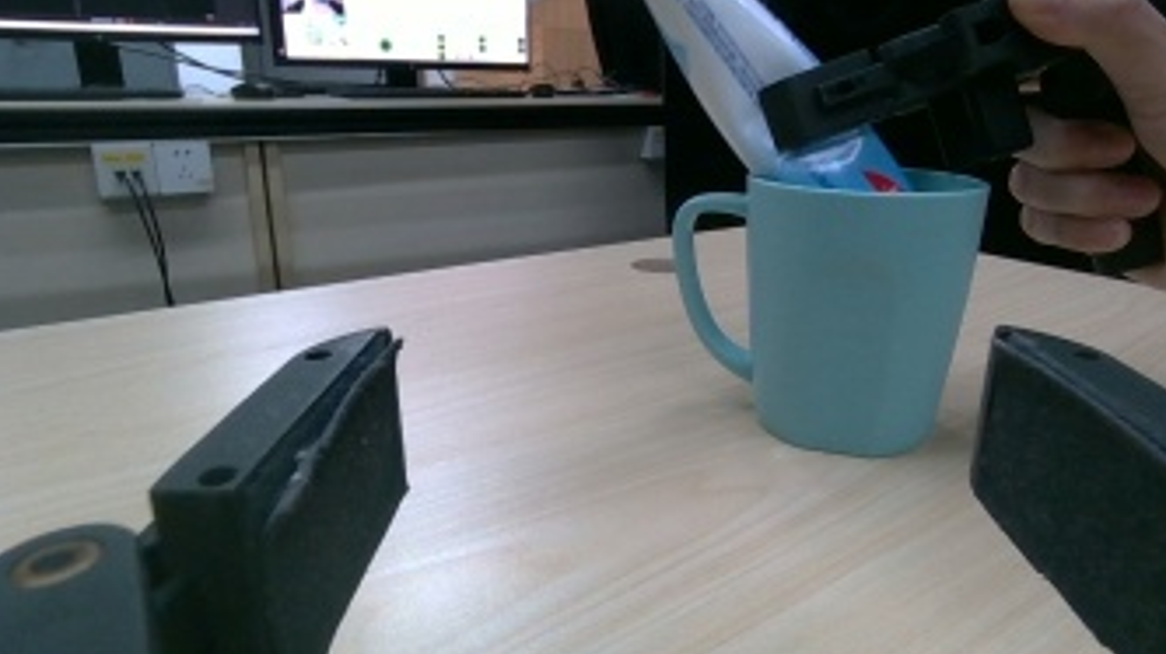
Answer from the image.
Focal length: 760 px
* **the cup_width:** 0.107 m
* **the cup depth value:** 0.259 m
